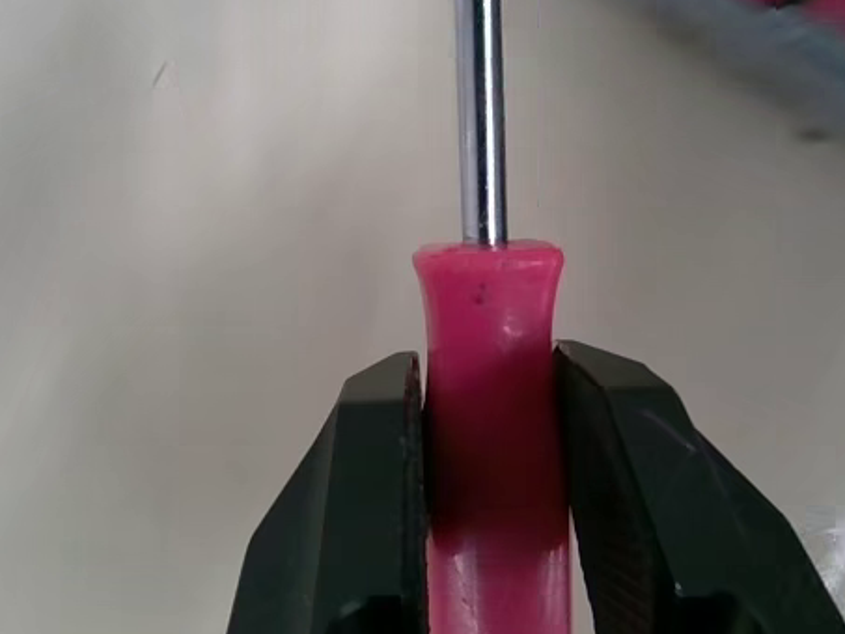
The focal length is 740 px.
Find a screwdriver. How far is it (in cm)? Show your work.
Pixel: (498, 558)
Endpoints: (425, 298), (555, 295)
Size in pixels = √((555 − 425)² + (298 − 295)²) = 130 px
Actual size ≈ 1.6 cm
Depth = focal length × actual size / size in pixels = 740 × 1.6 / 130 = 9.1 cm
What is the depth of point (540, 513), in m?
0.090
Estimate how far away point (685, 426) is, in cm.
7.2
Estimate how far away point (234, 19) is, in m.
0.172
